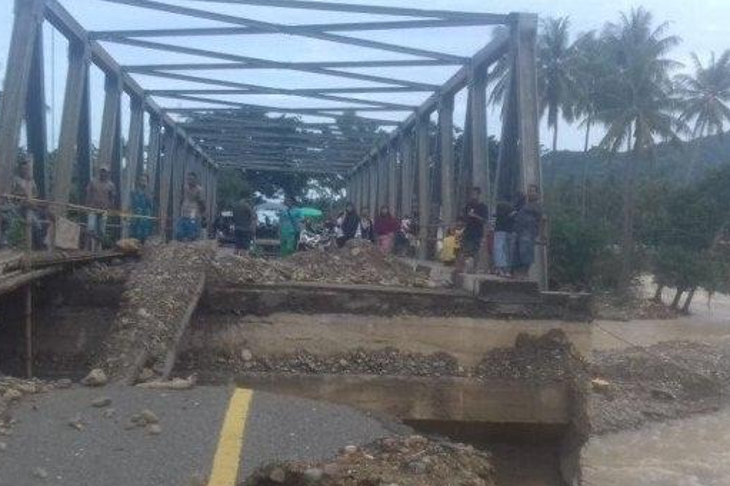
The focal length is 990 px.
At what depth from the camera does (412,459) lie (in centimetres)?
428

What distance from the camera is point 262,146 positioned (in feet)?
96.5

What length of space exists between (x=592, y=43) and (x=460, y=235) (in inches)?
1483

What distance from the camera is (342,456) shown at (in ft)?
14.4

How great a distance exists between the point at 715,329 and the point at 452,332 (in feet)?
91.7

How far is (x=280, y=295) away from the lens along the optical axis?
9827 mm

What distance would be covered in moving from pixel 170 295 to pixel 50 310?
1569 millimetres

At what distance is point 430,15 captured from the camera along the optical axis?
12443mm

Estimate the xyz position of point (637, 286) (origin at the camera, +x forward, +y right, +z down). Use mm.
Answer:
(39345, 10916, 1741)

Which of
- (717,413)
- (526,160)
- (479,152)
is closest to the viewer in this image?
(526,160)

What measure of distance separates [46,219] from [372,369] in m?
3.92

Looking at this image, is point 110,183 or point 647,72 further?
point 647,72

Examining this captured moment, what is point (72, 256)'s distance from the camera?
33.7ft

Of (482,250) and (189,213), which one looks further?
(189,213)

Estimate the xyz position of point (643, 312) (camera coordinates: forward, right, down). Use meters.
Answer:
(36.64, 10.38, 2.58)

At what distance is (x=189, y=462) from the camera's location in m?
5.24

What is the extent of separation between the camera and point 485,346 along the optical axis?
9653 millimetres

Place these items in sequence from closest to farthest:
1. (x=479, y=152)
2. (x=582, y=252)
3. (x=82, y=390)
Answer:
(x=82, y=390), (x=479, y=152), (x=582, y=252)

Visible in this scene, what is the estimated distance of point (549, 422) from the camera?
30.1ft

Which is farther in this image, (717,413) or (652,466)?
(717,413)

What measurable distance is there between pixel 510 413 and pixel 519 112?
395 centimetres

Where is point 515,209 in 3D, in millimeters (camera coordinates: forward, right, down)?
(11311, 1725, -387)

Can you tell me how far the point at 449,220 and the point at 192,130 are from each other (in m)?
10.6
